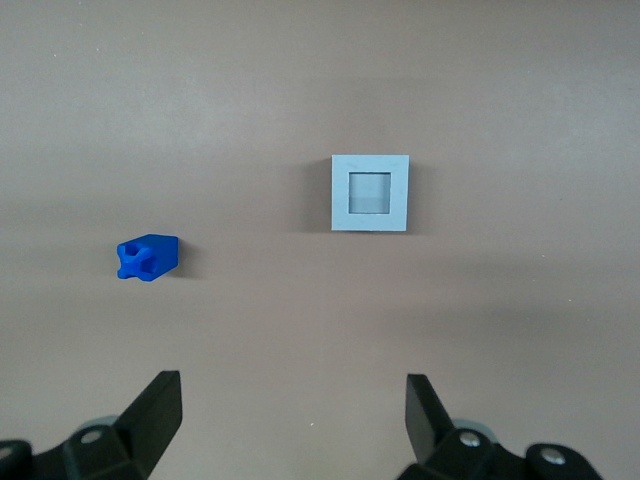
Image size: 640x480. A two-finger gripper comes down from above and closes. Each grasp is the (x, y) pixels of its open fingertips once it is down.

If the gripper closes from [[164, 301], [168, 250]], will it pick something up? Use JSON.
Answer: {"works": false, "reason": "slips"}

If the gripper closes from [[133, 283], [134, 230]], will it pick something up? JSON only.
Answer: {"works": true}

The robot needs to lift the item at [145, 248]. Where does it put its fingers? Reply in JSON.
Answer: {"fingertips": [[125, 234], [161, 282]]}

